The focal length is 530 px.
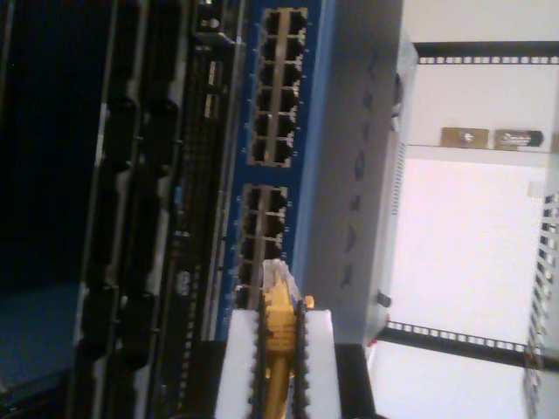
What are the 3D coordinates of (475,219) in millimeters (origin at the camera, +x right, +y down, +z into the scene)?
(1096, 71, 3088)

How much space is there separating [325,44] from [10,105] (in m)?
0.239

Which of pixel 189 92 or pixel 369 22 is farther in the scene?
pixel 369 22

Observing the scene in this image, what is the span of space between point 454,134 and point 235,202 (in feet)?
11.018

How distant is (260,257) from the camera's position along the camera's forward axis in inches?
11.80

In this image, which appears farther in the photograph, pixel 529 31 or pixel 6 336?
pixel 529 31

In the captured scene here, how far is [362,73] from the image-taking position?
380 millimetres

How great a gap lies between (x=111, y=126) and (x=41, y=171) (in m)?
0.127

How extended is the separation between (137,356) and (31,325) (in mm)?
172

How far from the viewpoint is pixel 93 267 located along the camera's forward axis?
0.323 meters

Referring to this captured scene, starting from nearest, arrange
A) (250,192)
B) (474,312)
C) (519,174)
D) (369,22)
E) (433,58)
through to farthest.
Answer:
(250,192), (369,22), (433,58), (474,312), (519,174)

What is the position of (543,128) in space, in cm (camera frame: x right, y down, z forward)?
(157.1, -47.9, 326.6)

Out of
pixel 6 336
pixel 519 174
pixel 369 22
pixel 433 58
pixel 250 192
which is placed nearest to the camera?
pixel 250 192

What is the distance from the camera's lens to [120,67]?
0.320 m

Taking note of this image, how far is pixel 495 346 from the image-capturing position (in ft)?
3.077

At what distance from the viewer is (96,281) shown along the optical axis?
32.2cm

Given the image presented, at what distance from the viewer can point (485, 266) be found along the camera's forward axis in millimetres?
2567

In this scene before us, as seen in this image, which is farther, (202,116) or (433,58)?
(433,58)

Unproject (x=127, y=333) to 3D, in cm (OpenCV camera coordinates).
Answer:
(-9.4, 7.4, 31.6)

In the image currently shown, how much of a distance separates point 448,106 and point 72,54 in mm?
3377

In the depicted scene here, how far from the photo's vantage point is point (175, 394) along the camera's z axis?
304 millimetres

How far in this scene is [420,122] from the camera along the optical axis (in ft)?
11.648

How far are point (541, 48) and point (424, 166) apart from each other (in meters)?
2.516
